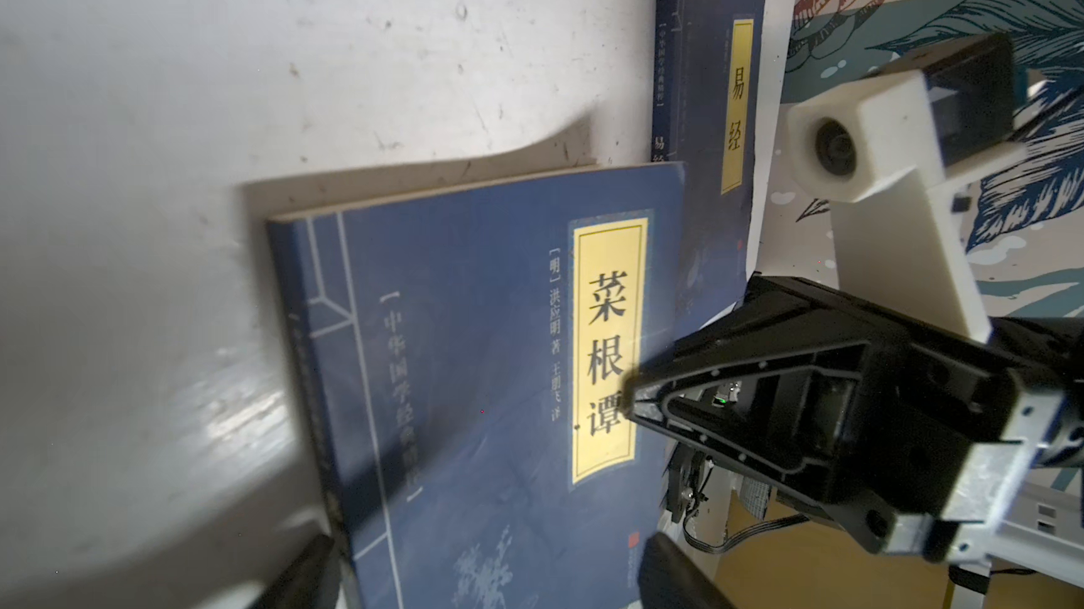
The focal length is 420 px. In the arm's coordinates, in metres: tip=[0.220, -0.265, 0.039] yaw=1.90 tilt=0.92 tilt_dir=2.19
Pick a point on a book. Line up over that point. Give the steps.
Book: at (478, 309)
Where the gripper would land: (422, 517)
Error right in the image ≈ 0.018 m
Error up in the image ≈ 0.047 m
Image right, in the arm's axes = (cos(yaw), sin(yaw)) = (cos(1.90), sin(1.90)) = (-0.323, 0.946)
Image up, in the arm's axes = (-sin(yaw), cos(yaw)) = (-0.946, -0.323)
Move = error right · image right + error up · image up = 0.018 · (-0.323, 0.946) + 0.047 · (-0.946, -0.323) = (-0.050, 0.002) m
Target = tip + move = (0.220, -0.265) + (-0.050, 0.002) = (0.170, -0.263) m
Length of the move = √((-0.050)² + 0.002²) = 0.050 m
Lined up before the move (within 0.02 m)? 0.050 ≥ 0.02, so no
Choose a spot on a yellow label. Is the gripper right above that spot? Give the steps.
Yellow label: at (608, 246)
Where the gripper would land: (422, 517)
Error right in the image ≈ 0.075 m
Error up in the image ≈ 0.058 m
Image right, in the arm's axes = (cos(yaw), sin(yaw)) = (cos(1.90), sin(1.90)) = (-0.323, 0.946)
Image up, in the arm's axes = (-sin(yaw), cos(yaw)) = (-0.946, -0.323)
Move = error right · image right + error up · image up = 0.075 · (-0.323, 0.946) + 0.058 · (-0.946, -0.323) = (-0.079, 0.052) m
Target = tip + move = (0.220, -0.265) + (-0.079, 0.052) = (0.141, -0.213) m
Length of the move = √((-0.079)² + 0.052²) = 0.095 m
Lined up (within 0.02 m)? 0.095 ≥ 0.02, so no
